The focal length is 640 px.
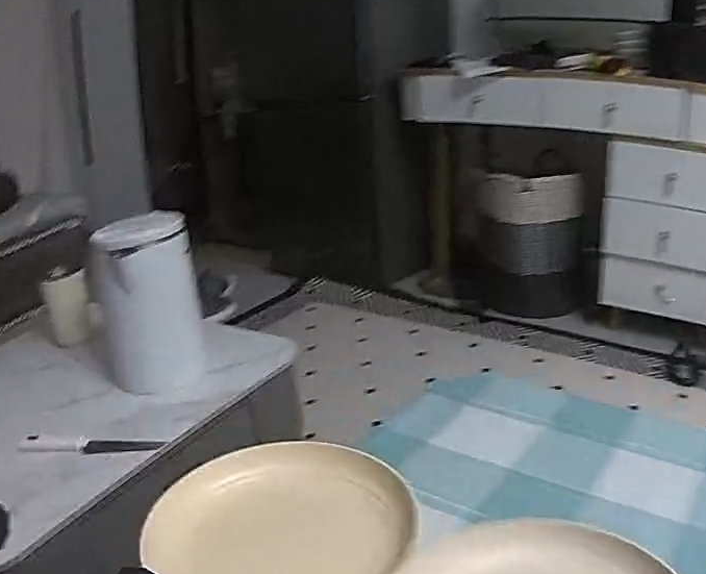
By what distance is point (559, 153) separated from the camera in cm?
204.6

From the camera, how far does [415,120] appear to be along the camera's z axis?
6.303ft

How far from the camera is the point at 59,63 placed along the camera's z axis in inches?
117.94

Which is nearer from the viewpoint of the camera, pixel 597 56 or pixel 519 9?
pixel 597 56

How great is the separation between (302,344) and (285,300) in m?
0.373

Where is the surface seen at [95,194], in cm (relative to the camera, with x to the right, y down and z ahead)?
(-133.1, -51.4, 310.1)

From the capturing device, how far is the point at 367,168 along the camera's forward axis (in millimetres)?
2019

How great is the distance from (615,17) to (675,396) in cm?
121.7

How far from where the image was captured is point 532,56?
1.686 meters

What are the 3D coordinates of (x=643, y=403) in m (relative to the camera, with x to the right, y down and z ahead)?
(0.671, 0.258, 1.355)

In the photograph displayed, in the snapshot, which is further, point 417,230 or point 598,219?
point 417,230

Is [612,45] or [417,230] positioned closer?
[612,45]

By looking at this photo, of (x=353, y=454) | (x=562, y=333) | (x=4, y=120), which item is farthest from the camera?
(x=4, y=120)

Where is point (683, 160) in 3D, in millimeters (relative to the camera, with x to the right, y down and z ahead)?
(822, -351, 1454)

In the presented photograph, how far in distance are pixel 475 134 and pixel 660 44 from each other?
0.814 meters

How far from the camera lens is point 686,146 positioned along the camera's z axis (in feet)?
4.727

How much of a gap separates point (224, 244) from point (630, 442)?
2352 mm

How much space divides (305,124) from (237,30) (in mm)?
534

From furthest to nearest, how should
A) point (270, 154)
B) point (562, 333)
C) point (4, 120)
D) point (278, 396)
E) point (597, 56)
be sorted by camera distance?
point (4, 120), point (270, 154), point (562, 333), point (597, 56), point (278, 396)

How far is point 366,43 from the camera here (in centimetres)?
188.5

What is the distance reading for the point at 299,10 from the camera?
6.515 ft

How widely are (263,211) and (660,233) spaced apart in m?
1.421

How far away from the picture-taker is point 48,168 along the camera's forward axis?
10.371ft
